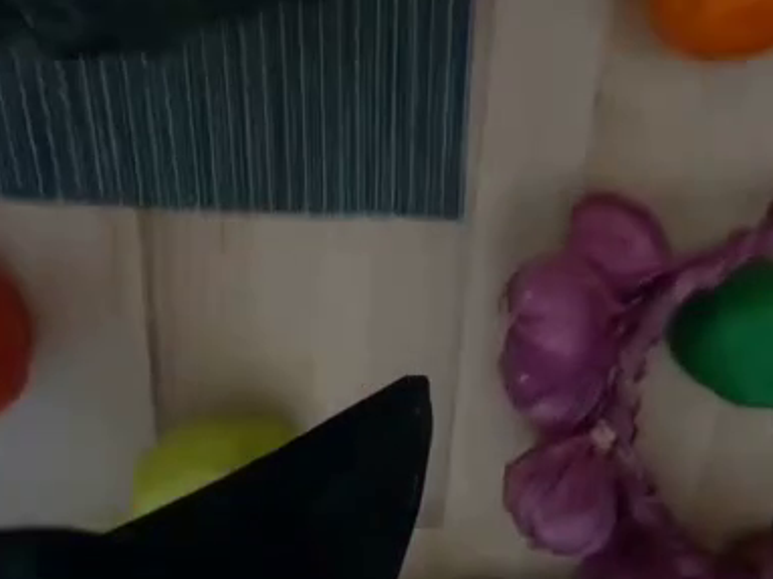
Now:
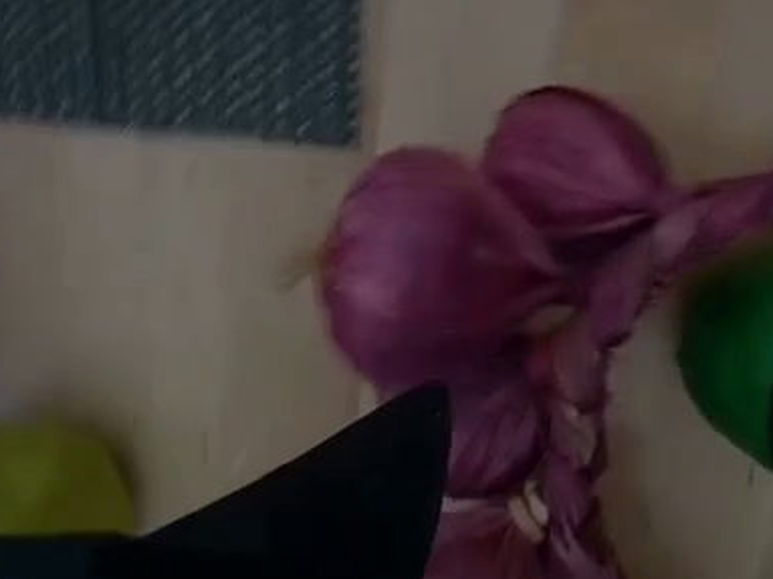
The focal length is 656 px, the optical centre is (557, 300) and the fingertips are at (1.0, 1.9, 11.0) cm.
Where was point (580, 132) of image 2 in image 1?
[624, 228]
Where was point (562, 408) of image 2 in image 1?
[624, 381]
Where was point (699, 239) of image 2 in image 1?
[695, 290]
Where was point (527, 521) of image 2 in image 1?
[603, 440]
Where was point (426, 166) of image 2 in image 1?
[568, 272]
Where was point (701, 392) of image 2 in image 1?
[685, 358]
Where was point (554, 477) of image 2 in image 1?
[618, 416]
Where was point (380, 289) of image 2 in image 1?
[562, 342]
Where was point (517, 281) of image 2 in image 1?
[611, 324]
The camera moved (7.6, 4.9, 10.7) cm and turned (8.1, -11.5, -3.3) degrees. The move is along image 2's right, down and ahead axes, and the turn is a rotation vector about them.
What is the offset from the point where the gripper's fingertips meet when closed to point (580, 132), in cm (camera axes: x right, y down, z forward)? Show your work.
Match in image 1: (624, 228)
Lens distortion: small
With the camera's turn undone = (624, 228) rotated by (-8.1, 11.5, 3.3) degrees = (763, 328)
Parallax in y = 328 - 132 = 196 px
Pixels from centre = 328 - 300 = 28 px
Depth = (focal length * move down - pixels from centre * move ahead) / parallax = (656 * 4.9 - 28 * 10.7) / 196 = (3214.4 - 299.6) / 196 = 2914.8 / 196 = 14.9 cm
Right of the camera = (x - centre x) * depth / focal length = (580 - 557) * 14.9 / 656 = 0.5 cm
Down from the camera = (y - centre y) * depth / focal length = (132 - 300) * 14.9 / 656 = -3.8 cm
Offset = (right, down, depth) - fingertips = (0.5, -3.8, 14.9) - (1.0, 1.9, 11.0) = (-0.5, -5.7, 3.9) cm
If I closed now, would that point be between the fingertips? no
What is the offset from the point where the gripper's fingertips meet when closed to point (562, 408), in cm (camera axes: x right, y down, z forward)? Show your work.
Match in image 1: (624, 381)
Lens distortion: small
With the camera's turn undone = (624, 381) rotated by (-8.1, 11.5, 3.3) degrees = (758, 491)
Parallax in x = 758 - 562 = 196 px
Pixels from centre = 758 - 557 = 201 px
Depth = (focal length * move right - pixels from centre * move ahead) / parallax = (656 * 7.6 - 201 * 10.7) / 196 = (4985.6 - 2150.7) / 196 = 2834.9 / 196 = 14.5 cm
Right of the camera = (x - centre x) * depth / focal length = (562 - 557) * 14.5 / 656 = 0.1 cm
Down from the camera = (y - centre y) * depth / focal length = (408 - 300) * 14.5 / 656 = 2.4 cm
Offset = (right, down, depth) - fingertips = (0.1, 2.4, 14.5) - (1.0, 1.9, 11.0) = (-0.9, 0.5, 3.5) cm
If I closed now, would that point be between the fingertips? no
